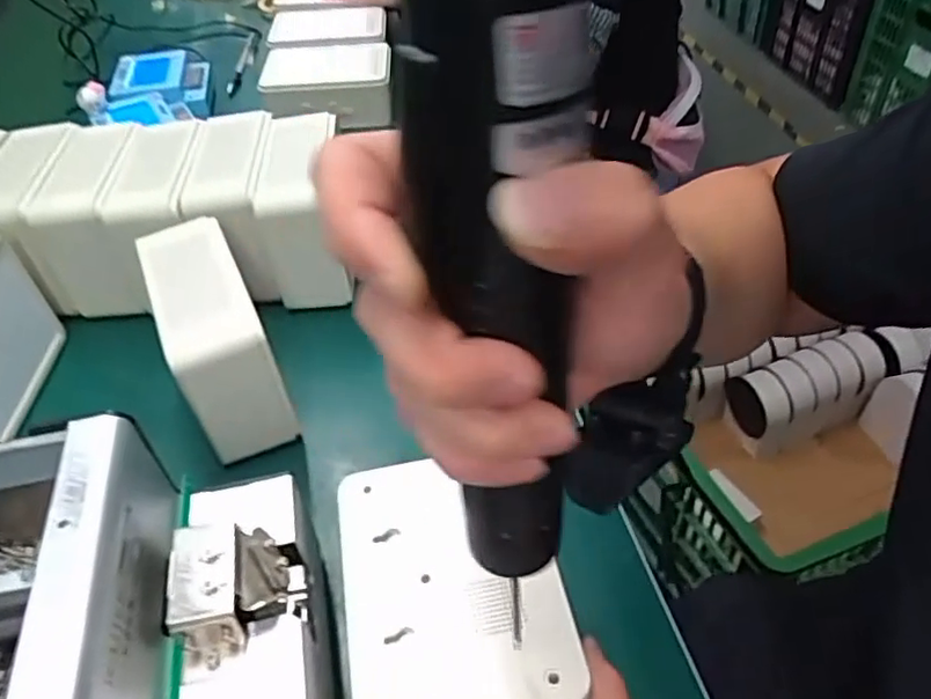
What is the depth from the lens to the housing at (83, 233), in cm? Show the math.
Edges: (78, 128), (95, 316)
Actual size across the line of sight ≈ 15.4 cm
Apparent size = √((95 − 78)² + (316 − 128)²) = 189 px
Focal length ≈ 700 px
Depth = focal length × actual size ÷ apparent size = 700 × 15.4 ÷ 189 = 57.0 cm
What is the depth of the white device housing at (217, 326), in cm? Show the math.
Edges: (170, 227), (258, 454)
Actual size across the line of sight ≈ 16.2 cm
Apparent size = √((258 − 170)² + (454 − 227)²) = 243 px
Depth = focal length × actual size ÷ apparent size = 700 × 16.2 ÷ 243 = 46.7 cm
